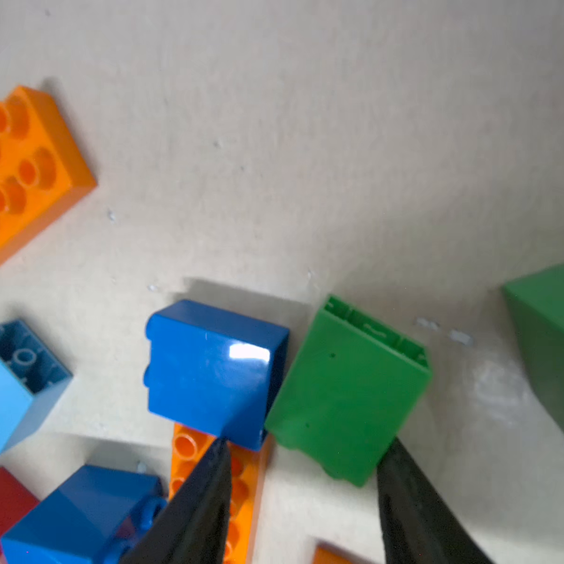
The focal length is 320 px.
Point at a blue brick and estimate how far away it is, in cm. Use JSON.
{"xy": [9, 380], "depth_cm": 11.1}
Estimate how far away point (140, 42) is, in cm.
9.0
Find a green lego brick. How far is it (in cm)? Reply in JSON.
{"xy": [356, 380], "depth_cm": 7.6}
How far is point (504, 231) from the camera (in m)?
0.079
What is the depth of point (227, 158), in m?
0.091
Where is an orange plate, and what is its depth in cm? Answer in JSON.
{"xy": [15, 177], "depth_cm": 9.8}
